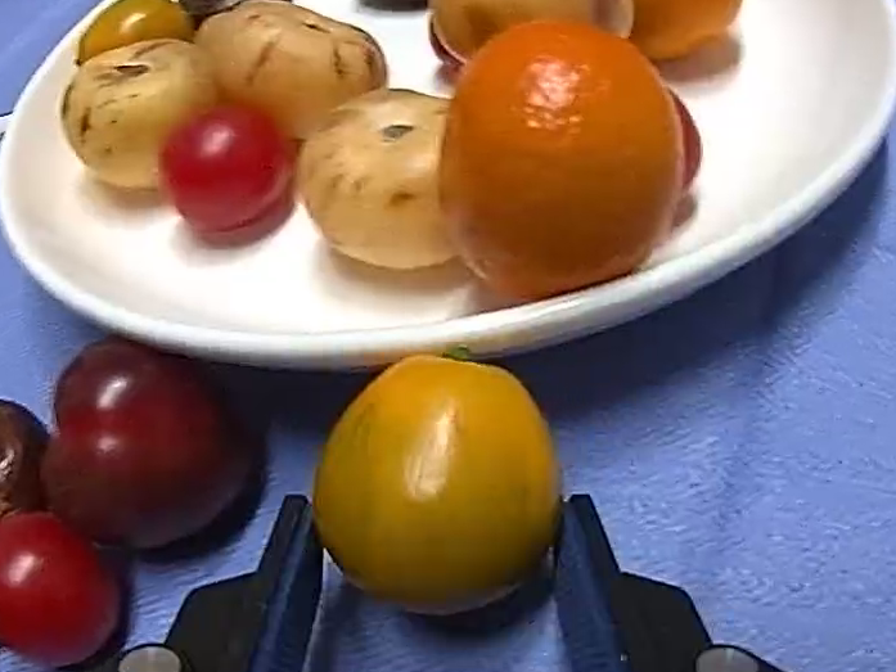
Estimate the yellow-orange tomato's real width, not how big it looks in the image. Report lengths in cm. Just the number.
3.6
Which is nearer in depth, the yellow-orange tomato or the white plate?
yellow-orange tomato
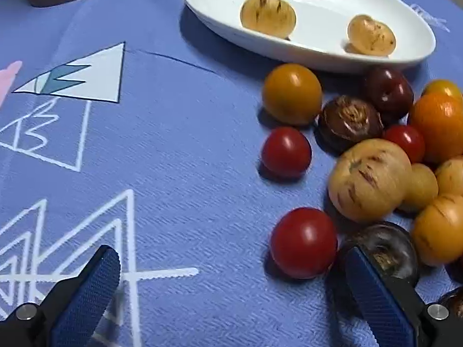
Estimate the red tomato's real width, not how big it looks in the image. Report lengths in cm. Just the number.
3.0
